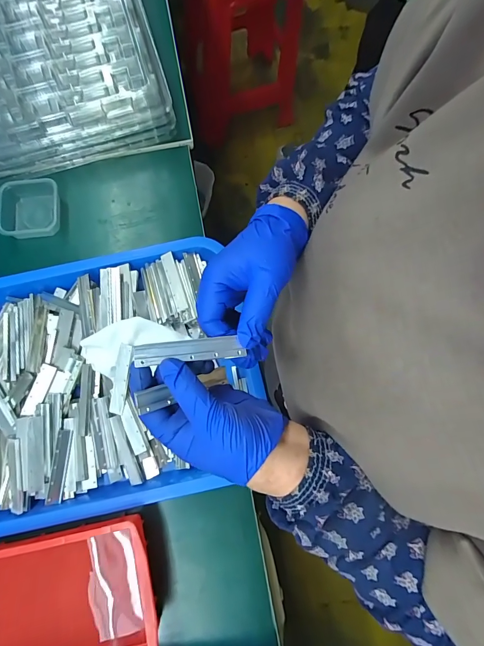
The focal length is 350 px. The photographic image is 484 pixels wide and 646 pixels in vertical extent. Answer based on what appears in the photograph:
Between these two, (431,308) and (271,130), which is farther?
(271,130)

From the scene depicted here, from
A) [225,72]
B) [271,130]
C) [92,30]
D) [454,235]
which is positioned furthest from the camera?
[225,72]

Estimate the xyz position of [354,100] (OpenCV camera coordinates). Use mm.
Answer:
(100, -204, 340)

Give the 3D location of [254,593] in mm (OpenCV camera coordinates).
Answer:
(10, 306, 393)

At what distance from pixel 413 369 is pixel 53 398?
373 mm

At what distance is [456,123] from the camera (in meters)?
0.20

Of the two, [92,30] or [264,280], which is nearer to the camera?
[264,280]

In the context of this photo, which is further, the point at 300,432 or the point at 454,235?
the point at 300,432

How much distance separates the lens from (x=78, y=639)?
35.6cm

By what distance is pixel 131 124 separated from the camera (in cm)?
48.0

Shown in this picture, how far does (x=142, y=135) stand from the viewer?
1.641 ft

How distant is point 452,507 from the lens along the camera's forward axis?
0.20 m

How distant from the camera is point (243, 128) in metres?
1.36

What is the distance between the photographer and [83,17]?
0.49 metres

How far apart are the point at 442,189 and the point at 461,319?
0.07m

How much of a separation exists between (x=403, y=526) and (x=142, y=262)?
1.247ft

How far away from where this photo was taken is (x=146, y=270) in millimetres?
448

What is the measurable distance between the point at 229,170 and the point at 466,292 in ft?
4.45

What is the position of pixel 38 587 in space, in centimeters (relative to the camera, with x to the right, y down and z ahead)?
(-24.4, 31.4, 38.6)

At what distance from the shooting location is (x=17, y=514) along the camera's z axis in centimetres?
36.6

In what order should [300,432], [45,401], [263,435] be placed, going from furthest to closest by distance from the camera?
[45,401]
[300,432]
[263,435]

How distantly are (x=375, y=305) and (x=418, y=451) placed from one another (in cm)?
8.9

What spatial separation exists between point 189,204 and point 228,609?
512 mm
